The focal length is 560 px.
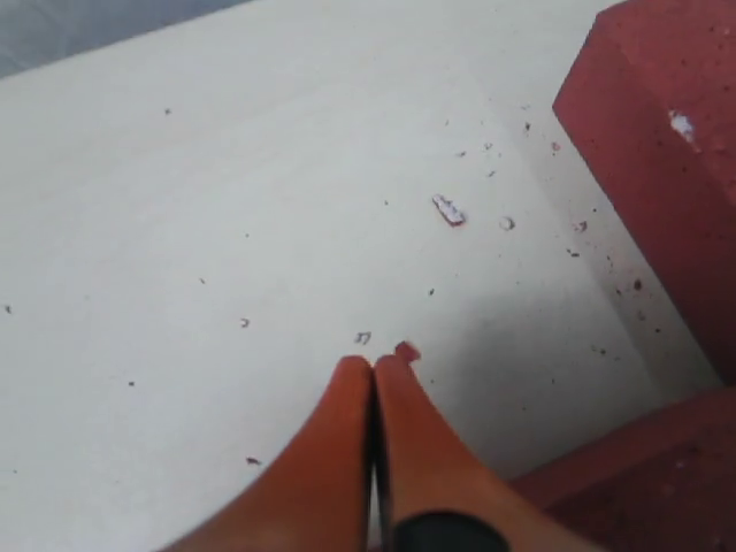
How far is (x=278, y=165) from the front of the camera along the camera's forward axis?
0.20 metres

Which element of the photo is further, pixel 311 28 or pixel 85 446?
pixel 311 28

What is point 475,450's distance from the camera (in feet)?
0.54

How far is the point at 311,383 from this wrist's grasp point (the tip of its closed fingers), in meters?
0.05

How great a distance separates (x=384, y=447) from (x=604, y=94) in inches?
5.30

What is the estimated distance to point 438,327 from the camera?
176 millimetres

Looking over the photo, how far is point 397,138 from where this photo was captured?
0.20m

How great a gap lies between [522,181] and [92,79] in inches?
6.26

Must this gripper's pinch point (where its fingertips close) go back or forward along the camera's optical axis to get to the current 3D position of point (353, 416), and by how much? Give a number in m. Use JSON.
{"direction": "back", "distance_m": 0.030}

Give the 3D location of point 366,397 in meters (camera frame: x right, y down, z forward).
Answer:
(0.000, 0.025, 0.096)

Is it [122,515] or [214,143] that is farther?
[214,143]

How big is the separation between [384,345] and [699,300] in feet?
0.30

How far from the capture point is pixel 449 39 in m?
0.21

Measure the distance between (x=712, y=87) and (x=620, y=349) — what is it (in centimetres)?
7.7

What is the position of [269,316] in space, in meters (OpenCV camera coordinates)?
(-0.030, 0.021, 0.177)

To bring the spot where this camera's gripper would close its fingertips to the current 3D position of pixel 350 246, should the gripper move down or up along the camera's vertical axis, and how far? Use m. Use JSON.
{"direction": "up", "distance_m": 0.033}

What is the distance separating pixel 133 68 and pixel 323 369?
5.21 inches

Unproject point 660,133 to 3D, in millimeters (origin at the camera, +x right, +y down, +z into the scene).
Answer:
(80, -32, 155)

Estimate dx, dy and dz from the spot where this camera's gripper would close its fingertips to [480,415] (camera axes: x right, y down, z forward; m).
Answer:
(0.032, 0.017, 0.047)

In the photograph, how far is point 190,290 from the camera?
18.1 centimetres

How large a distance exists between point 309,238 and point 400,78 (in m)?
0.07

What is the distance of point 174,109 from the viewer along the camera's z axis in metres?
0.20

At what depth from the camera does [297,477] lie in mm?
74

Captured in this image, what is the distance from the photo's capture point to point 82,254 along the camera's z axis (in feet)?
0.61

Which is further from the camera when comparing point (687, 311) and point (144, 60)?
point (144, 60)
